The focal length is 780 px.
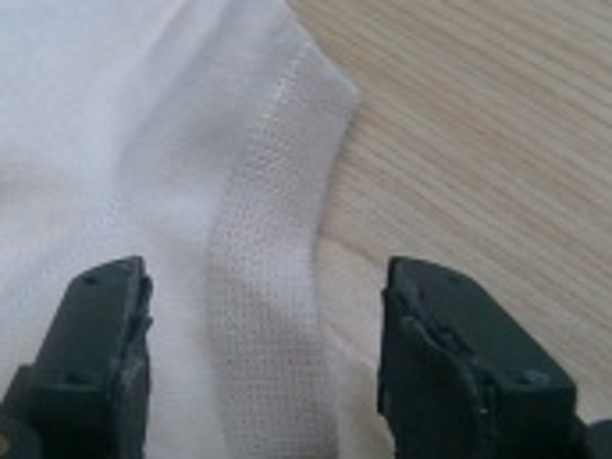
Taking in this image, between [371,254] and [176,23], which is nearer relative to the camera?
[371,254]

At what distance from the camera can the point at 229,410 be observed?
4.70 inches

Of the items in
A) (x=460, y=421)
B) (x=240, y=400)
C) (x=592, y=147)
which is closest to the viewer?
(x=460, y=421)

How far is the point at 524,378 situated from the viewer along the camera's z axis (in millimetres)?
73

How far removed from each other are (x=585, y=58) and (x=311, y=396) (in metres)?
0.09

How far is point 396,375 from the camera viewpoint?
9.1 cm

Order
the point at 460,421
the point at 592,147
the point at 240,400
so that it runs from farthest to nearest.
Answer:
the point at 592,147 → the point at 240,400 → the point at 460,421

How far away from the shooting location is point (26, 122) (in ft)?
0.47

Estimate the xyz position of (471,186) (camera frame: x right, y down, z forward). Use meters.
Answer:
(0.028, -0.007, 0.141)

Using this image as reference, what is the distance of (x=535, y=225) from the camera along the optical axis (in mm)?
139

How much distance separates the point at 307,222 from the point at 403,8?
52mm

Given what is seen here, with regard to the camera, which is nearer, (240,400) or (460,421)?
(460,421)

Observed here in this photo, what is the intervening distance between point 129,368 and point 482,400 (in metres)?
0.03

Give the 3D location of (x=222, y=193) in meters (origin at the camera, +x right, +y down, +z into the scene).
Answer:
(-0.015, -0.006, 0.135)

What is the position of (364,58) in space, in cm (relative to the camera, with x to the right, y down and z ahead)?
(1.1, -3.2, 15.3)

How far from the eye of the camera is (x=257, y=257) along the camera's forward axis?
0.425 feet

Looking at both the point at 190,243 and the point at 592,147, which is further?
the point at 592,147

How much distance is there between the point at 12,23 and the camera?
0.15 metres

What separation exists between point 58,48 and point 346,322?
7.9 cm

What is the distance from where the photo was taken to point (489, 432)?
7.2cm

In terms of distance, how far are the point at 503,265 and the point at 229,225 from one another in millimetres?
46

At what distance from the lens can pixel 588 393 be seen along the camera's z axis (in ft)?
0.41

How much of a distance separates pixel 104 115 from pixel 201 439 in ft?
0.21
